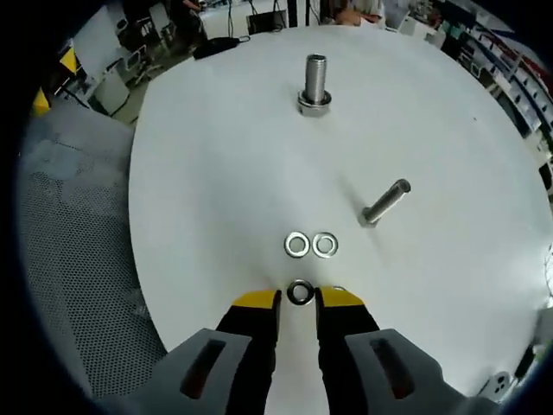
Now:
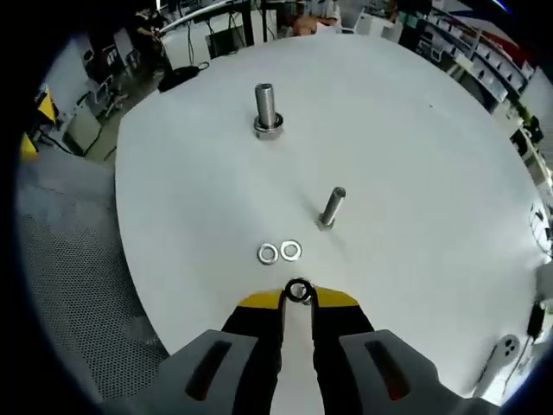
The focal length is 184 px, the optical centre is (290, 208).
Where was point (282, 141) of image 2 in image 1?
[327, 122]
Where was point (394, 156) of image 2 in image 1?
[441, 161]
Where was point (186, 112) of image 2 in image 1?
[222, 80]
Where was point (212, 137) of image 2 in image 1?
[248, 106]
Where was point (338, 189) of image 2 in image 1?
[402, 182]
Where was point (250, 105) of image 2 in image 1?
[294, 79]
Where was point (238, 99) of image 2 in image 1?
[280, 73]
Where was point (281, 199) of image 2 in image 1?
[321, 184]
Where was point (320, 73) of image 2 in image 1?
[369, 61]
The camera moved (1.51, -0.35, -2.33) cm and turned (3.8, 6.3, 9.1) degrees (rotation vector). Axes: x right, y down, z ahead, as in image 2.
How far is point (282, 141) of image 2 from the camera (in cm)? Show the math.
Same point in image 1: (327, 122)
Lens distortion: too large to triangulate
Depth ≈ 20.5 cm
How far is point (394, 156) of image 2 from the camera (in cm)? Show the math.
Same point in image 1: (441, 161)
Lens distortion: too large to triangulate
Depth ≈ 19.9 cm
